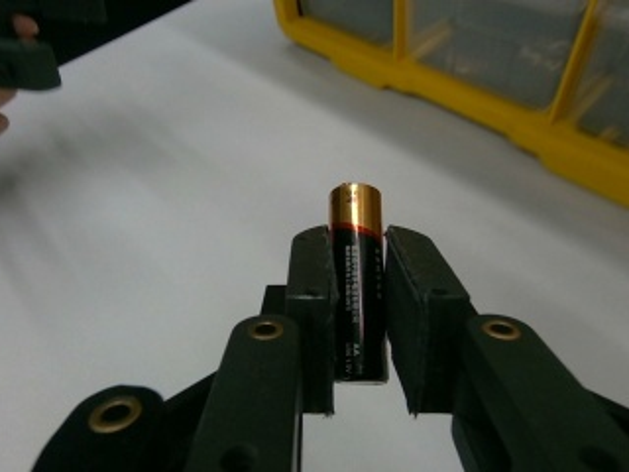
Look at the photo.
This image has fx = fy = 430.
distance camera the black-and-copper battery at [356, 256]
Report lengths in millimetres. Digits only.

101

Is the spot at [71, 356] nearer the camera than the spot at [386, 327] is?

No.

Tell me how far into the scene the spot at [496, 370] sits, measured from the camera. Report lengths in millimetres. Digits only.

60

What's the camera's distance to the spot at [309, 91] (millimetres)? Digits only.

351

